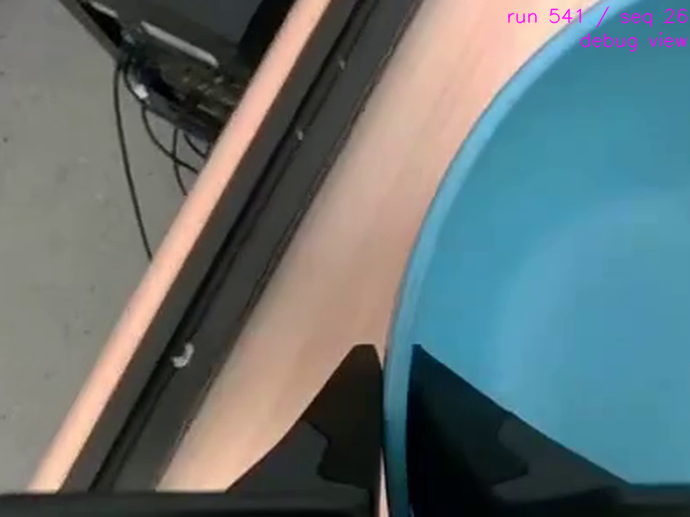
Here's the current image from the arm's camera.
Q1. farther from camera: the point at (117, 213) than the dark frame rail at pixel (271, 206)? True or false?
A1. True

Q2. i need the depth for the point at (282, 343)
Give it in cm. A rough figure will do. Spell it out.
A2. Sixteen centimetres

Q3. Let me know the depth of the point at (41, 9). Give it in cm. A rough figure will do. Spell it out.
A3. Seventy-six centimetres

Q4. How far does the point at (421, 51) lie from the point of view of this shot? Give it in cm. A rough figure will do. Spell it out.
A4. Sixteen centimetres

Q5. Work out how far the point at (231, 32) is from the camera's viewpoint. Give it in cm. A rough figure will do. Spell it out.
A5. Fifteen centimetres

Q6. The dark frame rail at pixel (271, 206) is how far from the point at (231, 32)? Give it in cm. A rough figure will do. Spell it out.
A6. Five centimetres

